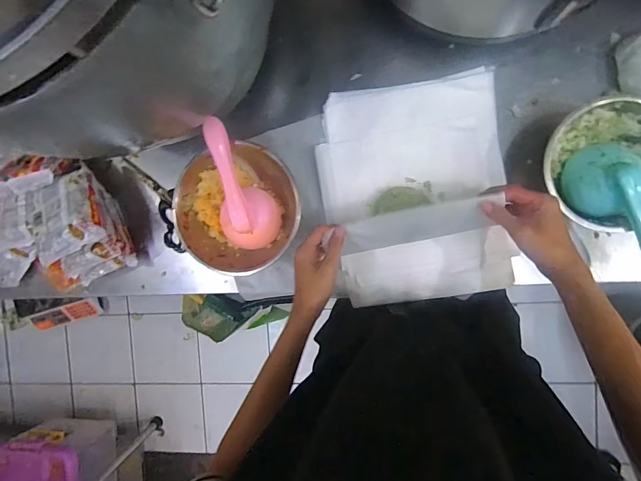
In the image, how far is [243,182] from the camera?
23.93 inches

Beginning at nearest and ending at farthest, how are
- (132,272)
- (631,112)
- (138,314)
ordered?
(631,112), (132,272), (138,314)

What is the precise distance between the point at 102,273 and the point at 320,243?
39.9cm

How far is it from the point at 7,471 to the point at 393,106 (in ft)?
5.561

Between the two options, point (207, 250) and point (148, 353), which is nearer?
point (207, 250)

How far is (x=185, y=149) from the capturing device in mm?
643

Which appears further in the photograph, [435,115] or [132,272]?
[132,272]

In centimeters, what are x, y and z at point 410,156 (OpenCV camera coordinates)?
(14.1, -13.2, 58.8)

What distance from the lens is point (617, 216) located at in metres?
0.490

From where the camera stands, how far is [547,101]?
564 mm

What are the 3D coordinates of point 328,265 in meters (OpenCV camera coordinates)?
(0.011, 0.035, 0.516)

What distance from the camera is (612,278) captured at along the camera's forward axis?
0.571 metres

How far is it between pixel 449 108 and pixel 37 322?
180.6 cm

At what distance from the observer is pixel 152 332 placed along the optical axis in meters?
1.598

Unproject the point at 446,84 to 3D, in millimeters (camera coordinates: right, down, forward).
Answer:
(189, -235, 565)

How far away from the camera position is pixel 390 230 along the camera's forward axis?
1.918ft

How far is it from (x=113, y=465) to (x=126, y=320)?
53.6 cm

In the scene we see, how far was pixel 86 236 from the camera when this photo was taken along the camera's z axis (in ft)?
1.802

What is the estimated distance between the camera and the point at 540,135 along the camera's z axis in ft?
1.893

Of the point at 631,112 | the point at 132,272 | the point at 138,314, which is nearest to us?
the point at 631,112

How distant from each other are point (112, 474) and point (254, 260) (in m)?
1.308

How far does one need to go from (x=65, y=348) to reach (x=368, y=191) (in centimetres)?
167.7

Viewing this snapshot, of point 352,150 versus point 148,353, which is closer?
point 352,150
